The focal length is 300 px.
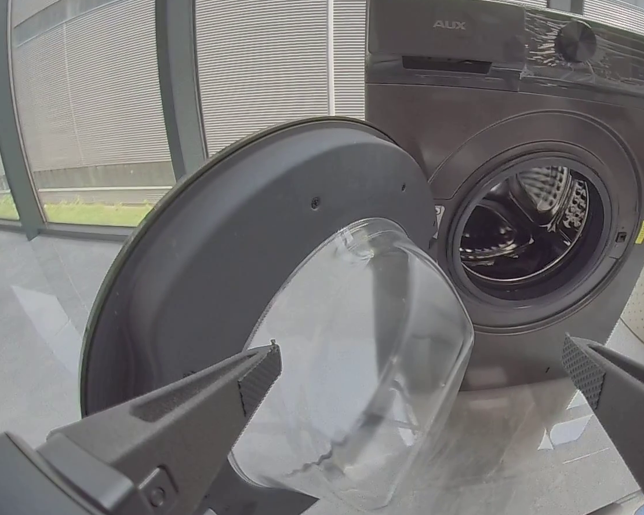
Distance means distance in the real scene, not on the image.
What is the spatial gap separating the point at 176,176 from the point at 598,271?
144.2 cm

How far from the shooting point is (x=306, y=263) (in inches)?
8.58

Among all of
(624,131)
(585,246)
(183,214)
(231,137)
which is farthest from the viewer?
(231,137)

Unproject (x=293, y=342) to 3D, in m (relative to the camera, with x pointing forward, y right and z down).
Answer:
(0.224, -0.022, 0.061)

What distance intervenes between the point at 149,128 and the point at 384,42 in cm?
130.4

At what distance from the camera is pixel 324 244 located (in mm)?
227

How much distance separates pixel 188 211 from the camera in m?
0.155

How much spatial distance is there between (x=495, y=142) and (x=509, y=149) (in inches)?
1.01

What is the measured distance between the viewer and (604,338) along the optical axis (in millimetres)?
530

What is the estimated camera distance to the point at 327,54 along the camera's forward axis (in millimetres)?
964

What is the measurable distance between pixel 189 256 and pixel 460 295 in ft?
1.625

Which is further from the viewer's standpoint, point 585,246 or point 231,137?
point 231,137

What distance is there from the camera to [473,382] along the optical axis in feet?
2.179

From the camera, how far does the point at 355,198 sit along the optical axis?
23.5cm

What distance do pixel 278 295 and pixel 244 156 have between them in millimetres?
89

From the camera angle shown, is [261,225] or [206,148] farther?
[206,148]

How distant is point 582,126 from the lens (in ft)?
0.994

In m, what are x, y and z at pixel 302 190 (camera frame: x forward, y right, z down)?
(0.190, -0.013, -0.042)

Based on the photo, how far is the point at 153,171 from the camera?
1.380 metres

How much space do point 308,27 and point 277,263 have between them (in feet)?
3.616

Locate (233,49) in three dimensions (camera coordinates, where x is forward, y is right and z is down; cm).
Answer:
(102.3, -39.5, -77.6)

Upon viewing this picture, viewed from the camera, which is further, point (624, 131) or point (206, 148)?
point (206, 148)

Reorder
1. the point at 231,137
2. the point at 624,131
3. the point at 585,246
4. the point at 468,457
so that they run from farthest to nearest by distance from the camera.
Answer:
the point at 231,137, the point at 468,457, the point at 585,246, the point at 624,131
